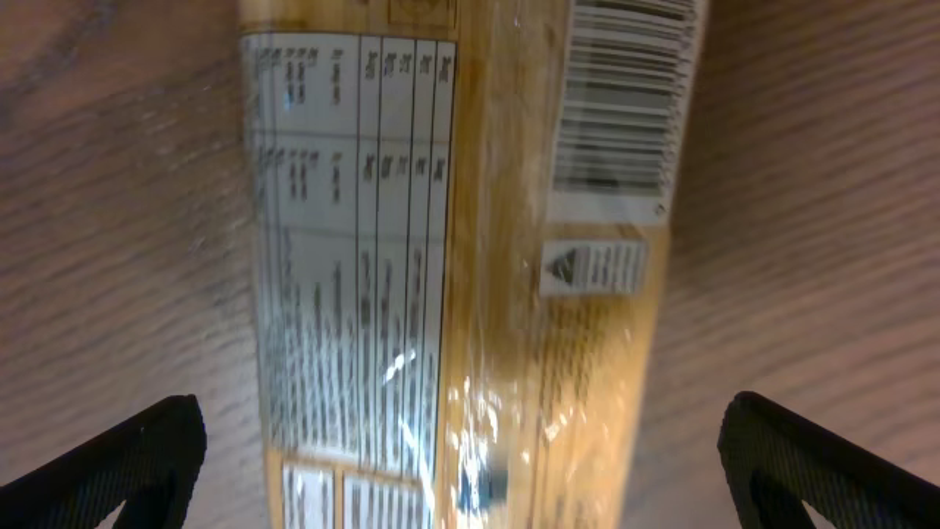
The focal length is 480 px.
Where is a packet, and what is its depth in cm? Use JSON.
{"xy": [456, 265], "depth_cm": 8.4}
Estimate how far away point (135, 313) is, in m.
0.12
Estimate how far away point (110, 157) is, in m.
0.11
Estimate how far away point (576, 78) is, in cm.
7.9
